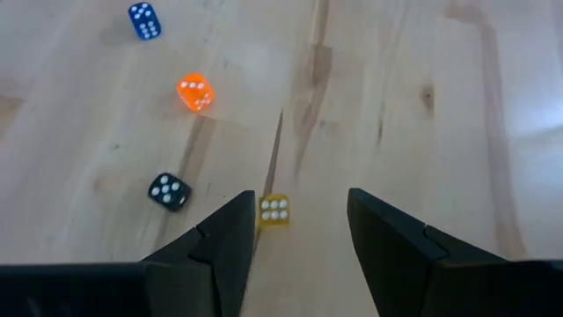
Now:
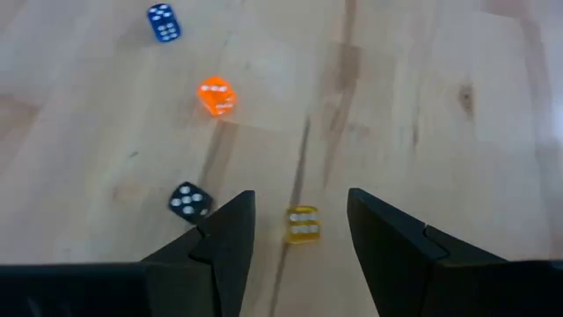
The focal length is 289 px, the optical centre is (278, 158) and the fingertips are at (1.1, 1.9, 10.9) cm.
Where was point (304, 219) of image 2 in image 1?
[275, 206]
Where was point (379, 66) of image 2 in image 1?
[349, 66]
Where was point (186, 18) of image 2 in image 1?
[166, 17]
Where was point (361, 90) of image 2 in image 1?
[331, 88]
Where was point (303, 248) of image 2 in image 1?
[274, 233]
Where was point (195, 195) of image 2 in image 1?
[174, 185]
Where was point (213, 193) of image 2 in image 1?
[191, 183]
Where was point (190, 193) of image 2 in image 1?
[168, 183]
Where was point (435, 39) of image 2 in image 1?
[402, 41]
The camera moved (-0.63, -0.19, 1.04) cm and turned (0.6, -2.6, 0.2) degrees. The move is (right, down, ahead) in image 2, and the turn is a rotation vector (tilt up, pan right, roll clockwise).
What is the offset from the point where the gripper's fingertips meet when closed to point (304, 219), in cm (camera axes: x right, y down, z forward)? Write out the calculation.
Match in image 1: (275, 206)
Lens distortion: small
Corrected for the turn = (275, 206) rotated by (-0.6, 2.6, -0.2) degrees = (288, 209)
Shift in x = 288 - 304 = -16 px
Pixels from centre = 288 - 278 = 10 px
Depth = (focal length · move right - pixels from centre · move ahead) / shift = (289 · (-0.63) - 10 · 1.04) / (-16) = (-182.07 - 10.4) / (-16) = -192.47 / (-16) = 12.0 cm
Right of the camera = (x - centre x) · depth / focal length = (304 - 278) · 12.0 / 289 = 1.1 cm
Down from the camera = (y - centre y) · depth / focal length = (219 - 158) · 12.0 / 289 = 2.5 cm
Offset = (right, down, depth) - fingertips = (1.1, 2.5, 12.0) - (1.1, 1.9, 10.9) = (0.0, 0.6, 1.1) cm
Would the fingertips close on that exact spot? maybe
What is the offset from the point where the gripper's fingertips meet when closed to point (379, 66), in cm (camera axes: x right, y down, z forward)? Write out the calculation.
Match in image 1: (349, 66)
Lens distortion: small
Corrected for the turn = (349, 66) rotated by (-0.6, 2.6, -0.2) degrees = (362, 68)
Shift in x = 362 - 379 = -17 px
Pixels from centre = 362 - 278 = 84 px
Depth = (focal length · move right - pixels from centre · move ahead) / shift = (289 · (-0.63) - 84 · 1.04) / (-17) = (-182.07 - 87.36) / (-17) = -269.43 / (-17) = 15.8 cm
Right of the camera = (x - centre x) · depth / focal length = (379 - 278) · 15.8 / 289 = 5.5 cm
Down from the camera = (y - centre y) · depth / focal length = (66 - 158) · 15.8 / 289 = -5.0 cm
Offset = (right, down, depth) - fingertips = (5.5, -5.0, 15.8) - (1.1, 1.9, 10.9) = (4.4, -6.9, 4.9) cm
Would the fingertips close on that exact spot? no
